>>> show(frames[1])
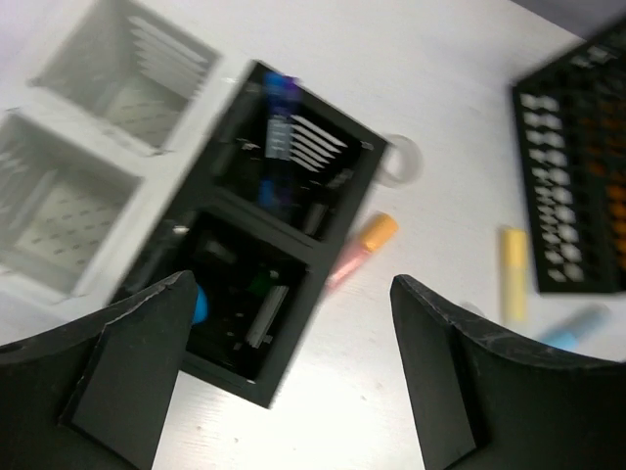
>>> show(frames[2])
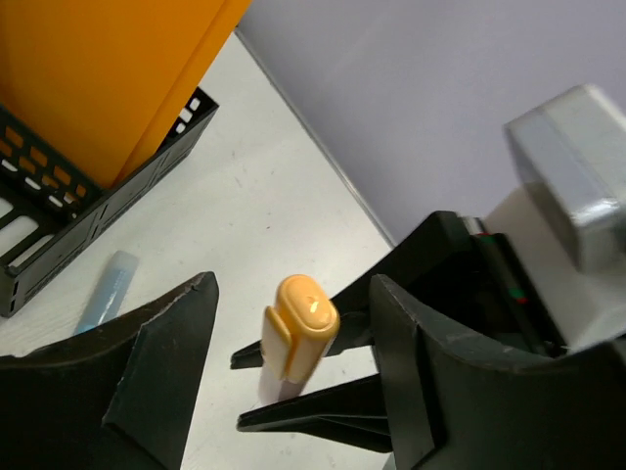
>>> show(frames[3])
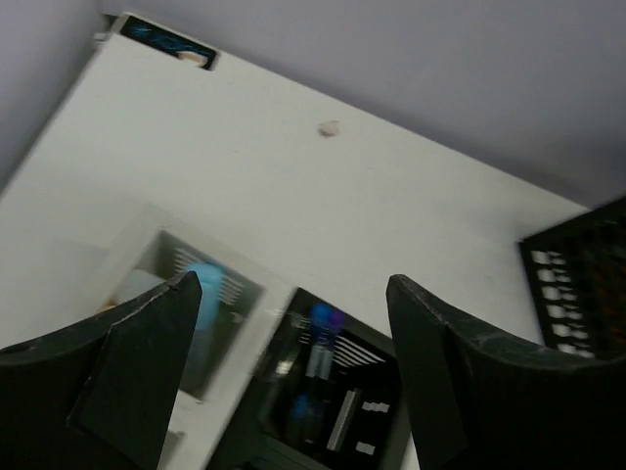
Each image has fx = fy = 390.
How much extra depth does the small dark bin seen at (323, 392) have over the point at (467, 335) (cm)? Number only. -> 18.8
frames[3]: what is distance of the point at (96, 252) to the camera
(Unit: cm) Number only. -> 33.9
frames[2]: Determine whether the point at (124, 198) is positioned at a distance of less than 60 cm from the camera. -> Yes
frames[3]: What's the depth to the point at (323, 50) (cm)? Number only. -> 44.3
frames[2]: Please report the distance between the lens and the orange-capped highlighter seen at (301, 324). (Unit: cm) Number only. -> 11.4
